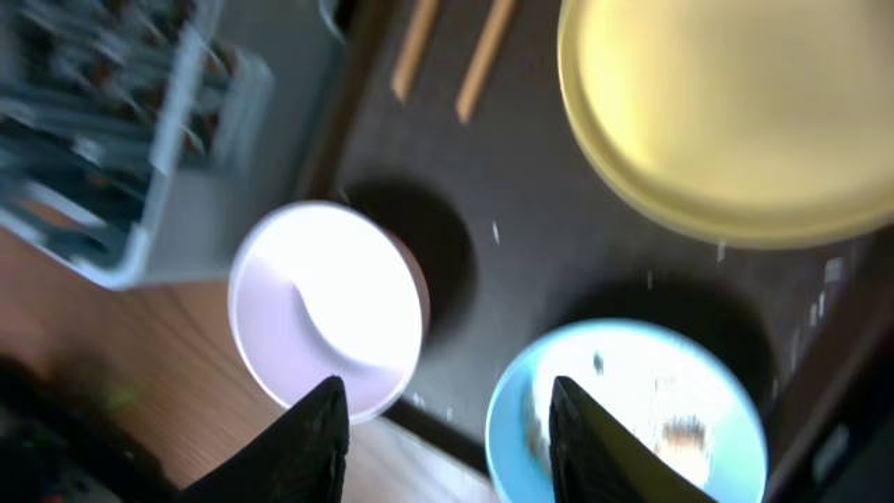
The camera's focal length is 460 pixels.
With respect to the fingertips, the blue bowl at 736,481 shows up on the right side of the frame.
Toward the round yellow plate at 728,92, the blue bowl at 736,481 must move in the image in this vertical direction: up.
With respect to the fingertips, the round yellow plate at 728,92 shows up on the right side of the frame.
